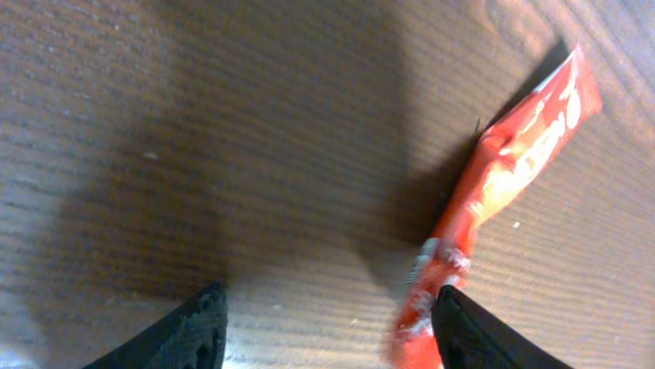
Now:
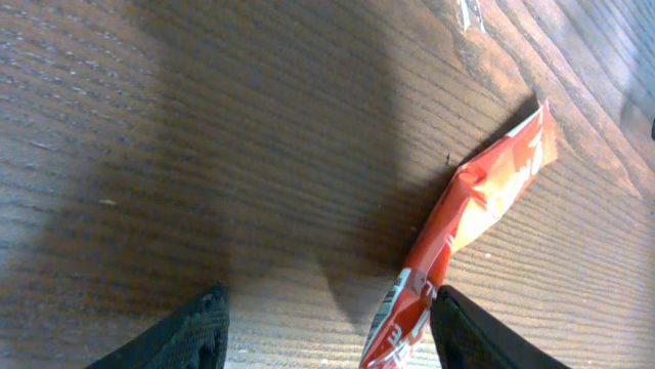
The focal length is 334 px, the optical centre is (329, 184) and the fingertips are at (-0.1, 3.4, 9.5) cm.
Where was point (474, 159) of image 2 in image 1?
[499, 121]
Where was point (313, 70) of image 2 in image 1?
[346, 28]
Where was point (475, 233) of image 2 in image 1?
[505, 199]
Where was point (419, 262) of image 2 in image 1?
[445, 231]
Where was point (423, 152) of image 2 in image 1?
[453, 116]
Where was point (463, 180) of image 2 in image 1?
[487, 145]
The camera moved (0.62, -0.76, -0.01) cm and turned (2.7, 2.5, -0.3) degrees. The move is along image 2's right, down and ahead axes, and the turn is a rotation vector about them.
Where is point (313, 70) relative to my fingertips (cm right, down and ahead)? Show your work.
Match in image 1: (346, 28)
Lens distortion: small
Without the rotation = (346, 28) rotated by (-2.7, -2.5, 0.3) degrees = (332, 47)
Disparity in y = 47 - 70 = -23 px
Pixels from centre = 47 - 184 = -137 px
Depth = (focal length * move down - pixels from centre * move ahead) / disparity = (334 * (-0.76) - (-137) * (-0.01)) / (-23) = (-253.84 - 1.37) / (-23) = -255.21 / (-23) = 11.1 cm
Right of the camera = (x - centre x) * depth / focal length = (313 - 329) * 11.1 / 334 = -0.5 cm
Down from the camera = (y - centre y) * depth / focal length = (70 - 184) * 11.1 / 334 = -3.8 cm
From the fingertips = (right, down, depth) - fingertips = (-0.5, -3.8, 11.1) - (-0.1, 3.4, 9.5) = (-0.4, -7.2, 1.6) cm
If I closed now, would that point be between the fingertips? no
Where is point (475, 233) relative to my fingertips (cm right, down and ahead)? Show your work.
Match in image 1: (505, 199)
Lens distortion: small
Without the rotation = (505, 199) rotated by (-2.7, -2.5, 0.3) degrees = (487, 215)
Disparity in y = 215 - 233 = -18 px
Pixels from centre = 215 - 184 = 31 px
Depth = (focal length * move down - pixels from centre * move ahead) / disparity = (334 * (-0.76) - 31 * (-0.01)) / (-18) = (-253.84 - (-0.31)) / (-18) = -253.53 / (-18) = 14.1 cm
Right of the camera = (x - centre x) * depth / focal length = (475 - 329) * 14.1 / 334 = 6.2 cm
Down from the camera = (y - centre y) * depth / focal length = (233 - 184) * 14.1 / 334 = 2.1 cm
From the fingertips = (right, down, depth) - fingertips = (6.2, 2.1, 14.1) - (-0.1, 3.4, 9.5) = (6.3, -1.3, 4.6) cm
If I closed now, would that point be between the fingertips? no
